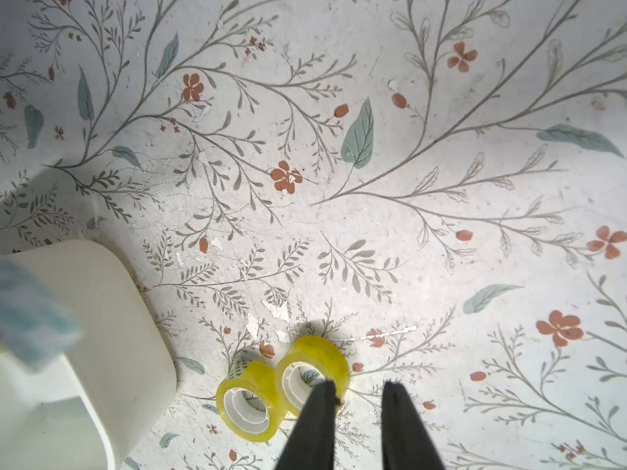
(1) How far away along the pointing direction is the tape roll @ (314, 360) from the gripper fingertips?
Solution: approximately 79 mm
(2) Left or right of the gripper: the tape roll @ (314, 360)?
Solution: left
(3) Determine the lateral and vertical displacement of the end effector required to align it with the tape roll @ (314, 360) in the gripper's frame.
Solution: 30 mm to the left, 77 mm down
